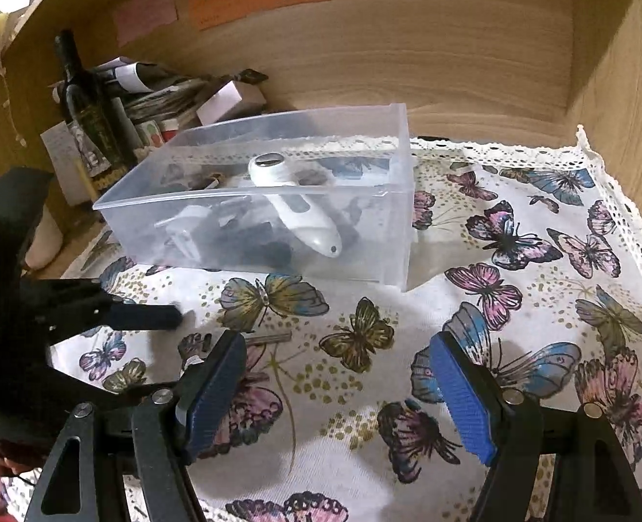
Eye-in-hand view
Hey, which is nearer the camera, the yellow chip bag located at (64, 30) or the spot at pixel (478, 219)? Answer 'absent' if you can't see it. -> absent
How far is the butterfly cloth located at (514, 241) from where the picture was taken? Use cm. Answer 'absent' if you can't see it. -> 19.9 cm.
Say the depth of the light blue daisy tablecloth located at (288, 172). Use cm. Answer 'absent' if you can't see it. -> absent
